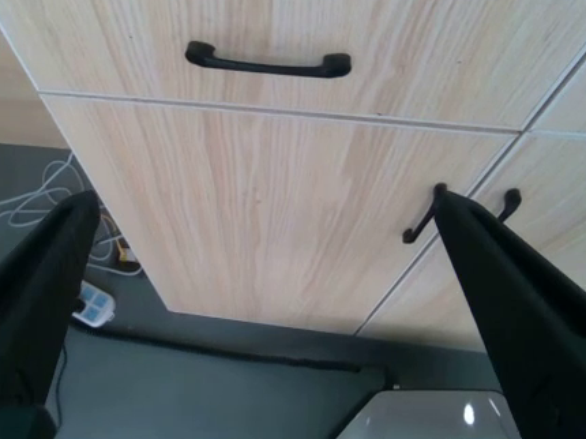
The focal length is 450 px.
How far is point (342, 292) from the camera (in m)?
0.756
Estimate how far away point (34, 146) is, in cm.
124.4
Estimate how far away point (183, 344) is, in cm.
101.5
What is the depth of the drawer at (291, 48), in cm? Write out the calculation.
Actual span ~ 40.7 cm
Opposite edges: (7, 35), (570, 62)
Span in the image = sqrt((570 - 7)**2 + (62 - 35)**2) = 564 px
Distance = focal length * actual span / span in the image = 450 * 40.7 / 564 = 32.5 cm
